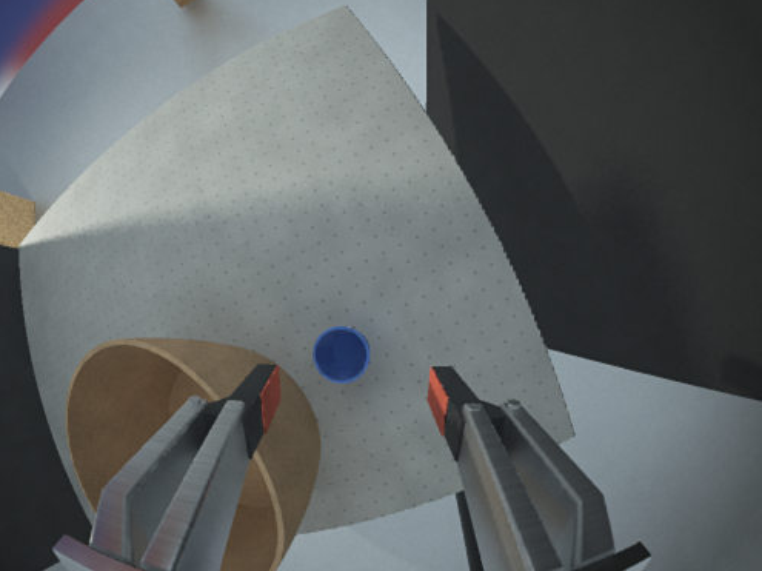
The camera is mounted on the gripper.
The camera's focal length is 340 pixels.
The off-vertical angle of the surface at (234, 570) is 2 deg.
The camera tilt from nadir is 7 deg.
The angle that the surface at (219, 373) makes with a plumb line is 2 deg.
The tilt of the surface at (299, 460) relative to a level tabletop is 86 deg.
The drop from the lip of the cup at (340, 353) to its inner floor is 4.2cm.
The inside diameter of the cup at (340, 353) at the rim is 4.7cm.
